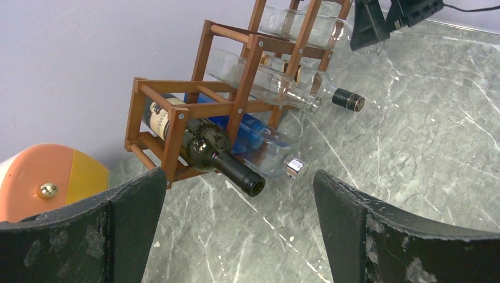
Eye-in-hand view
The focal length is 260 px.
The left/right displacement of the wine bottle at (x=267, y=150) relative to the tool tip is 3.4 centimetres right.
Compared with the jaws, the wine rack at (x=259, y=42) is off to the right.
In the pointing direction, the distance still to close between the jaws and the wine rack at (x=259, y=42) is 26.0 centimetres.
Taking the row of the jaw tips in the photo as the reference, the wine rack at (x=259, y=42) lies above it.
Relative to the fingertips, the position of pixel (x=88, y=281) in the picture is lower.
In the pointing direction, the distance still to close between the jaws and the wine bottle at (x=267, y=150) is 17.2 centimetres.
